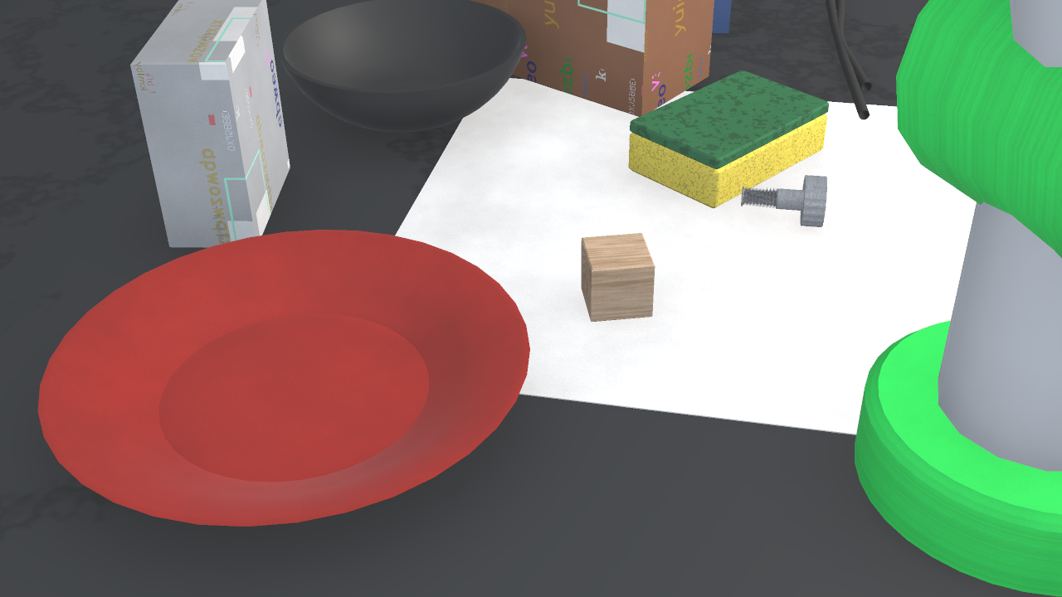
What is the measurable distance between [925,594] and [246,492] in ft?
0.752

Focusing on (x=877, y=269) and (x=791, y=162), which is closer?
(x=877, y=269)

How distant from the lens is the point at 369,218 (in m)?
0.596

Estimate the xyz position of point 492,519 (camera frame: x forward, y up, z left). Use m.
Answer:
(0.425, -0.077, 0.013)

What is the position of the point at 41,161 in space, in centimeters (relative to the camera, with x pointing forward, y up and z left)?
(65.0, 7.3, 26.0)

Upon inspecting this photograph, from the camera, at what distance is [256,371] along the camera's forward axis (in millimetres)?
489

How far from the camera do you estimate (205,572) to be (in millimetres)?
407

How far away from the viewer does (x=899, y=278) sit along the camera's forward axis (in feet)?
1.786

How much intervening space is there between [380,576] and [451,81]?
379mm

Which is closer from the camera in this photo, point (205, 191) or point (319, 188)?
point (205, 191)

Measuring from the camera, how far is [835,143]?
65.2cm

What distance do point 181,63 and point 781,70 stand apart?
366mm

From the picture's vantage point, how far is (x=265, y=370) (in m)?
0.490

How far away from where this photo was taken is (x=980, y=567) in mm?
391

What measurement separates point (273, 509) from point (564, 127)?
0.330 metres

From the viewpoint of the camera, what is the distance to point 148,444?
0.449 m

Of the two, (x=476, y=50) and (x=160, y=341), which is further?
(x=476, y=50)
